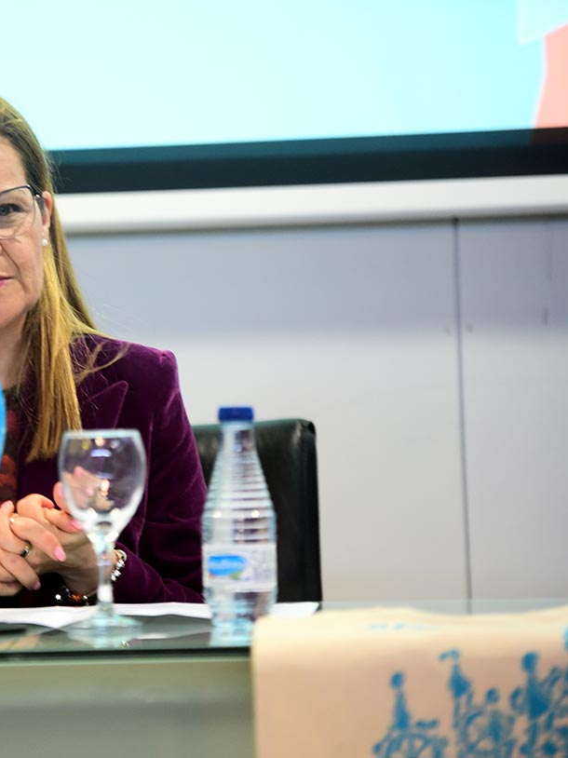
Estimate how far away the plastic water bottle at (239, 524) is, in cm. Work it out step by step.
Opposite edges: (240, 405), (239, 643)
Actual size ≈ 21.8 cm
Size in pixels = √((240 − 239)² + (643 − 405)²) = 238 px
Focal length ≈ 4840 px
Distance from the camera = focal length × actual size / size in pixels = 4840 × 21.8 / 238 = 443.3 cm
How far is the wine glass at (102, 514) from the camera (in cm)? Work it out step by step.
Opposite edges: (102, 430), (102, 634)
Actual size ≈ 18.7 cm
Size in pixels = 634 − 430 = 204 px
Distance from the camera = focal length × actual size / size in pixels = 4840 × 18.7 / 204 = 443.7 cm
